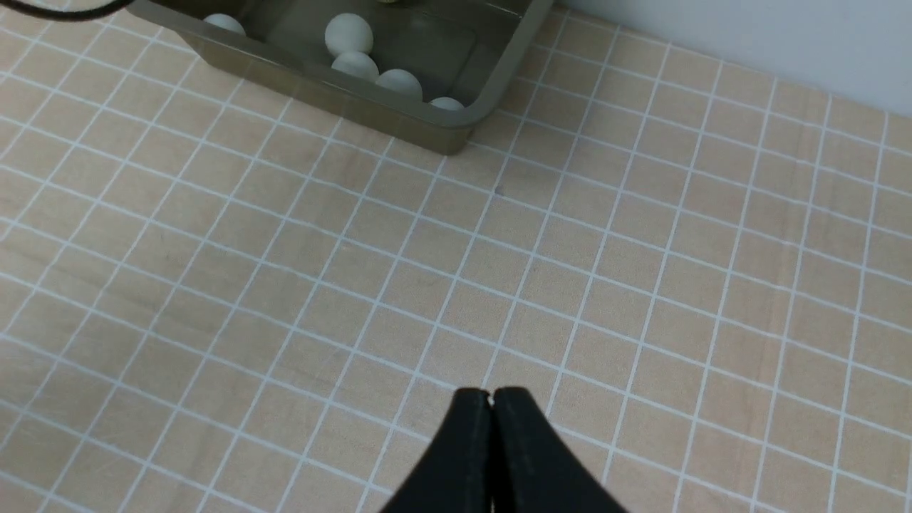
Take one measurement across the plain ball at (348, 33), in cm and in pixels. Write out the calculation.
True size ≈ 4.0 cm
Edges: (324, 37), (371, 31)
Apparent size = √((371 − 324)² + (37 − 31)²) = 47 px
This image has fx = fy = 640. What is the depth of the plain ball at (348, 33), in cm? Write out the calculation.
Depth = focal length × true size / apparent size = 640 × 4.0 / 47 = 54.5 cm
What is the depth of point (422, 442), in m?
0.440
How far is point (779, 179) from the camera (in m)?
0.526
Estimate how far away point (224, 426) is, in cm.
44.3
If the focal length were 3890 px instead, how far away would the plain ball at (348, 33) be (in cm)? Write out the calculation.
Depth = focal length × true size / apparent size = 3890 × 4.0 / 47 = 331.1 cm
